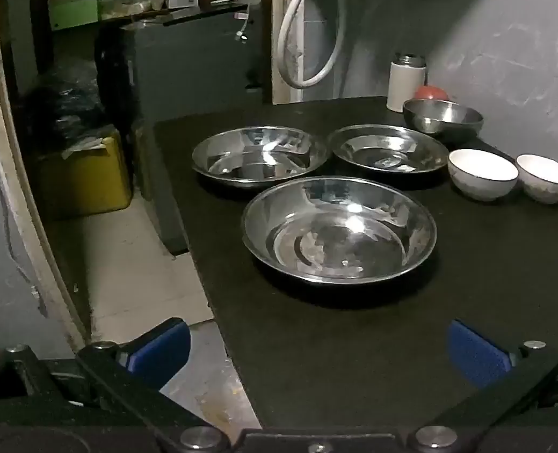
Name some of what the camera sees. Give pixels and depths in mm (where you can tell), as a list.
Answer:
- white flask [406, 81]: 672 mm
- yellow box [83, 176]: 1712 mm
- black table [502, 284]: 304 mm
- steel bowl [442, 116]
- red ball [430, 92]: 625 mm
- white hose [283, 37]: 780 mm

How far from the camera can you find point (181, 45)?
115.1 centimetres

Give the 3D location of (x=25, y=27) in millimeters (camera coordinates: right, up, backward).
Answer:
(-1309, 982, -1534)

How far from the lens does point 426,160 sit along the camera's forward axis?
0.50 m

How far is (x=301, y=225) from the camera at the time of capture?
1.222 feet

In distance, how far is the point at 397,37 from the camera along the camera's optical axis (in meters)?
0.73

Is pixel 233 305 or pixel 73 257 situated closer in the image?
pixel 233 305

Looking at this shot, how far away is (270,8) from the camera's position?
924 millimetres

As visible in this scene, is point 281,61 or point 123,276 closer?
point 281,61

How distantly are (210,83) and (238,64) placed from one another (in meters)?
0.11

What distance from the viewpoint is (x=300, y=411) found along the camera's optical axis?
22.0cm

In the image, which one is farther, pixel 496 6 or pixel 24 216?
pixel 24 216

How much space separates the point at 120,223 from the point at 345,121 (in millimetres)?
1455

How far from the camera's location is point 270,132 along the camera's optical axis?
517mm

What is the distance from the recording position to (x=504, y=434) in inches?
1.90

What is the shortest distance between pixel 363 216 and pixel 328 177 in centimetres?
5.6

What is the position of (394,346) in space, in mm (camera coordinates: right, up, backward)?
(78, -83, -260)

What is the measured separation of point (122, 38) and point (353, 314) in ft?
4.46
